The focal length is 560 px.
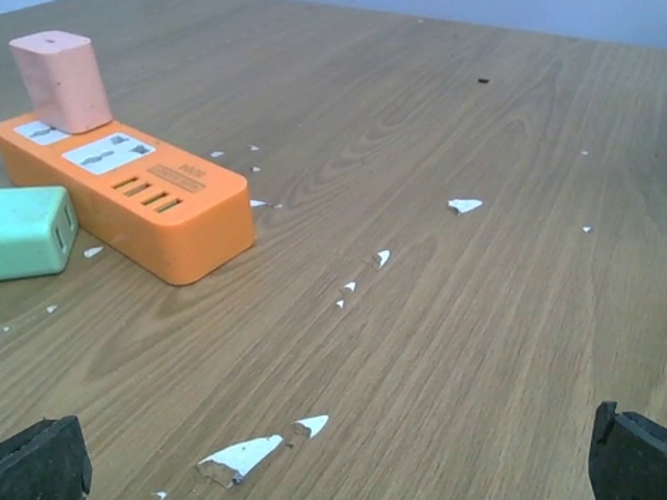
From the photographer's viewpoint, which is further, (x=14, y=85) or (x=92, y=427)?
(x=14, y=85)

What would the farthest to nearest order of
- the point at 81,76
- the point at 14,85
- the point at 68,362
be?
the point at 14,85 → the point at 81,76 → the point at 68,362

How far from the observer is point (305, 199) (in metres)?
0.292

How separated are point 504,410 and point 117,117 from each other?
1.041 feet

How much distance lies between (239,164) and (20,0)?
515 millimetres

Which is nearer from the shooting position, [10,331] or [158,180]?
[10,331]

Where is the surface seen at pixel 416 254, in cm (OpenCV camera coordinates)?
(3.8, 0.2, 25.2)

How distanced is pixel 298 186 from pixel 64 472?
221mm

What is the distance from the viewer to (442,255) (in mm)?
251

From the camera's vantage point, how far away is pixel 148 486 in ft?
0.536

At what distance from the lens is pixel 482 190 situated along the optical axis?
0.296 meters

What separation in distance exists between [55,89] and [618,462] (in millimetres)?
283

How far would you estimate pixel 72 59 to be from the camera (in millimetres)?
270

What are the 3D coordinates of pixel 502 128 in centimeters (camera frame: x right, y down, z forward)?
(11.0, -7.8, 35.7)

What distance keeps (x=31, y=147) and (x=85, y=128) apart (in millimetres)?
27

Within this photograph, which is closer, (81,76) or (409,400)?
(409,400)

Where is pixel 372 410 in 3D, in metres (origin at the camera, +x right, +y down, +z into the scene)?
(0.013, 0.054, 0.185)

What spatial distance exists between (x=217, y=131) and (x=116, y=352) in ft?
0.625

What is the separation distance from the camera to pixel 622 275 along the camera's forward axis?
0.238 meters

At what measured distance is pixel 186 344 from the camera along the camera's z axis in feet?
0.687

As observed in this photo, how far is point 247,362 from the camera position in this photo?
202 millimetres

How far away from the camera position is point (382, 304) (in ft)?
0.740

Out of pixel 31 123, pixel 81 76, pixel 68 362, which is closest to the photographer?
pixel 68 362
